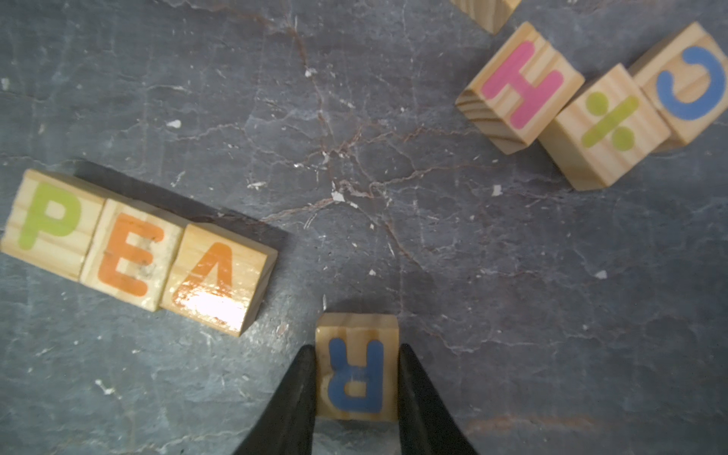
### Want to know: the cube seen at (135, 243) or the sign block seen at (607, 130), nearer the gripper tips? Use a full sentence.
Of the cube seen at (135, 243) and the sign block seen at (607, 130), the one with less distance to the fingertips is the cube.

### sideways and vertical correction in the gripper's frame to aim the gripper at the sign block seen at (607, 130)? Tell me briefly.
It's 0.088 m right and 0.074 m up.

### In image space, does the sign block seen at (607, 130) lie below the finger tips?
No.

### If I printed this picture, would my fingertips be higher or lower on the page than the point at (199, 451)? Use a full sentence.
The fingertips are higher in the picture.

